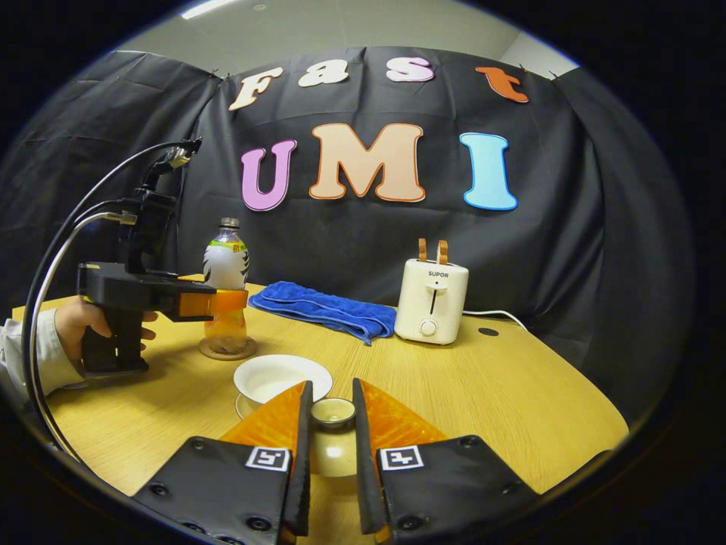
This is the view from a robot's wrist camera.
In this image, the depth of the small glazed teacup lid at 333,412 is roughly 0.112m.
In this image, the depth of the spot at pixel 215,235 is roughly 0.941m.
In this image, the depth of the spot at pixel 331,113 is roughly 0.794m.
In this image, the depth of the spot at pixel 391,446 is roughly 0.070m.
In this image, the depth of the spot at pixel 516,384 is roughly 0.288m.
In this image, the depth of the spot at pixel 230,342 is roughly 0.304m.
